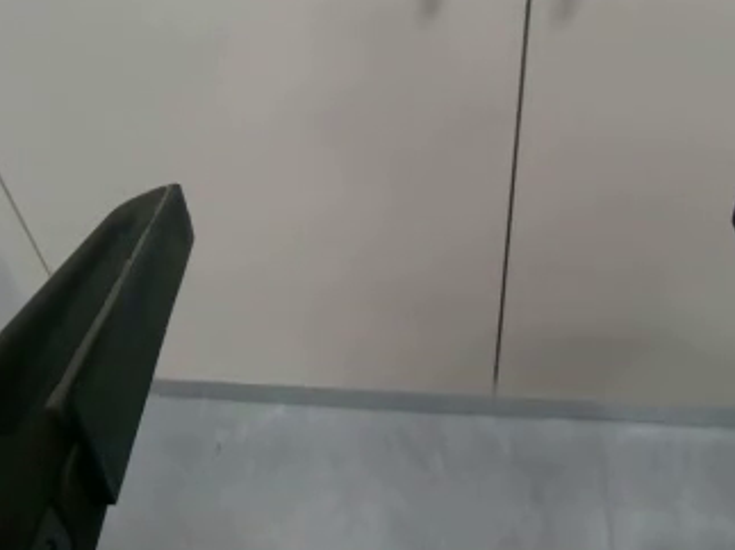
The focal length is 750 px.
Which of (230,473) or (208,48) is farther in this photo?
(230,473)

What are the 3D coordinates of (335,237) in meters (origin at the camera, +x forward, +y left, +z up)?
(0.568, 0.023, 0.029)

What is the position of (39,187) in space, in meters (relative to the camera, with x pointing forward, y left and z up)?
(0.560, 0.242, 0.066)

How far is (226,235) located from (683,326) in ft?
1.241

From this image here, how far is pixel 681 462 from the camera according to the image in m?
0.763

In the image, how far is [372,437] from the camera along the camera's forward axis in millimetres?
814

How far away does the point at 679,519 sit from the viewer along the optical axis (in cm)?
72.3

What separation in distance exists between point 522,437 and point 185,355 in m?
0.363

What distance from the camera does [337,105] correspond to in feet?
1.573

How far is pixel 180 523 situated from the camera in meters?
0.762

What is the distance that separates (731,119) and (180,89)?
0.354 metres

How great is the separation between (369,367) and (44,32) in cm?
38.1

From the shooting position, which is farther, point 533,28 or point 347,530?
point 347,530

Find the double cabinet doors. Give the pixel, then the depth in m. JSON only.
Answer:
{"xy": [506, 162], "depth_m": 0.498}

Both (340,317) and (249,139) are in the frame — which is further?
(340,317)

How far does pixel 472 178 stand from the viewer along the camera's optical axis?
1.682ft

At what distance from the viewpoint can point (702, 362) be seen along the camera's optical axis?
0.635 meters

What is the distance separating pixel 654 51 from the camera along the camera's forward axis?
0.425m
